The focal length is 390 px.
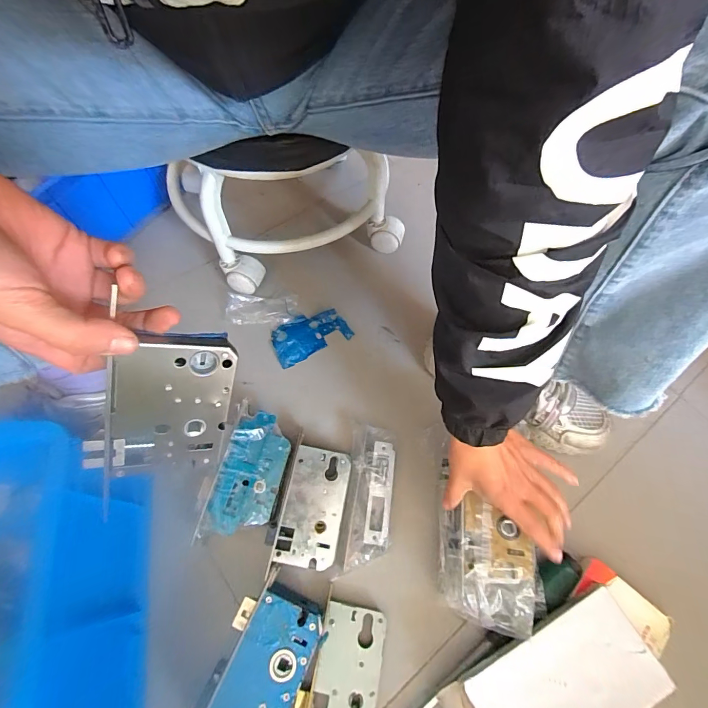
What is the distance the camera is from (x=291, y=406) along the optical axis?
51.9 cm

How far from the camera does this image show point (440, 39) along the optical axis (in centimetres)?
25.5

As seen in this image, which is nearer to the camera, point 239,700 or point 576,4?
point 576,4

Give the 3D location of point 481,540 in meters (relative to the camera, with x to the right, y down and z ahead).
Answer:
(0.127, 0.186, 0.385)

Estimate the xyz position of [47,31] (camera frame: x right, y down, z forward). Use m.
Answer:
(-0.201, -0.212, 0.254)

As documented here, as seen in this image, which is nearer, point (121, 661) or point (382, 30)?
point (382, 30)

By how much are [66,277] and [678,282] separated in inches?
14.74

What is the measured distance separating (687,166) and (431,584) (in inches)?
16.66

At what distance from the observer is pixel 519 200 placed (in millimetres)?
197

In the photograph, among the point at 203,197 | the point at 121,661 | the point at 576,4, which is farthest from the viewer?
the point at 203,197

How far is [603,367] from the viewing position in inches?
12.83

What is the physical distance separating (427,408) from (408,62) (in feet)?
1.219

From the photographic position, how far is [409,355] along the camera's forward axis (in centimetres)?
55.0

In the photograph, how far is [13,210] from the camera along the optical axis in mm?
179

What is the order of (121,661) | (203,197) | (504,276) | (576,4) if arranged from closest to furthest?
(576,4)
(504,276)
(121,661)
(203,197)

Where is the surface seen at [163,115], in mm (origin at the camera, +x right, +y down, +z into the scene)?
(-155, -194, 313)

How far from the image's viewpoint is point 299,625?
357 mm

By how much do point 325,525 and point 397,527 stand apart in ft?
0.292

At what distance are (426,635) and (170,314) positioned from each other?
40.9 cm

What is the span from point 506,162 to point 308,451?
364 millimetres

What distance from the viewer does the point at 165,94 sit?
306 mm

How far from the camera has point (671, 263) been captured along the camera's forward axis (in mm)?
246

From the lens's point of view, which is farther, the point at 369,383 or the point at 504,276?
the point at 369,383
